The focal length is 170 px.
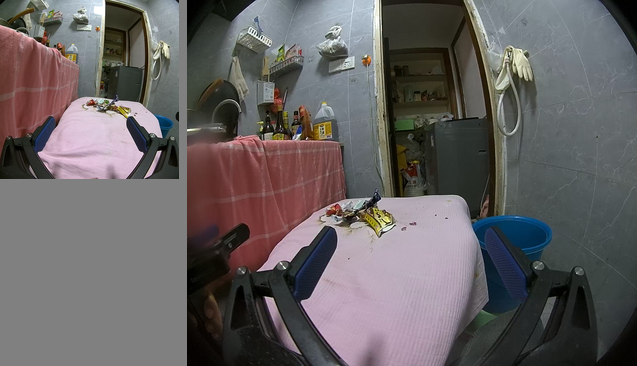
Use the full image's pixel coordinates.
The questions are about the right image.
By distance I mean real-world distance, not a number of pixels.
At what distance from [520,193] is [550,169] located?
0.326 meters

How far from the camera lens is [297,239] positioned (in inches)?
12.50

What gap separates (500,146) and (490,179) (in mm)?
248

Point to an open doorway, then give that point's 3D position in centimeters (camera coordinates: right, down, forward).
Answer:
[435,113], at (33.6, -86.2, 212.0)

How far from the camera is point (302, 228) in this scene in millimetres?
369

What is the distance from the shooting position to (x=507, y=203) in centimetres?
98.5

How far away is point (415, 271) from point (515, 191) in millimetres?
1000

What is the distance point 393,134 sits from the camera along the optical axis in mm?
1760

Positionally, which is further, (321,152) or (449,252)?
(321,152)

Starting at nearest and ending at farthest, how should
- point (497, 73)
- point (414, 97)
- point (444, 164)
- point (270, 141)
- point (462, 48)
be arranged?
point (270, 141) → point (497, 73) → point (444, 164) → point (462, 48) → point (414, 97)

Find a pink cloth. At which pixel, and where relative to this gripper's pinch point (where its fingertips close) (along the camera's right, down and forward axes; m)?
(398, 281), offset (-0.015, 0.101, 0.074)

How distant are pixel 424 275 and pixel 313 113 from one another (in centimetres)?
103.7

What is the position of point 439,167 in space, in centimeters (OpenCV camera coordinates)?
(23.3, -9.0, 130.1)

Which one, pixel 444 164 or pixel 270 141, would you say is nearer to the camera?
pixel 270 141

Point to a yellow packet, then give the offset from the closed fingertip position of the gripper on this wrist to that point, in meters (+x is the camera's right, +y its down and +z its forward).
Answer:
[381,221], offset (-0.060, 0.053, 0.229)

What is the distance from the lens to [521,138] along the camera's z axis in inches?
33.81

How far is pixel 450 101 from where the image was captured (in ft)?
6.697

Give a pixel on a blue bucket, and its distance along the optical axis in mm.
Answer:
[524, 233], 487 mm

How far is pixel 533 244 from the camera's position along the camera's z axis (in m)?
0.438

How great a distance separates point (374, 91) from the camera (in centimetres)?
87.0

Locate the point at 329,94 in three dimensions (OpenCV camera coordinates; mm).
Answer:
(-469, -500, 855)
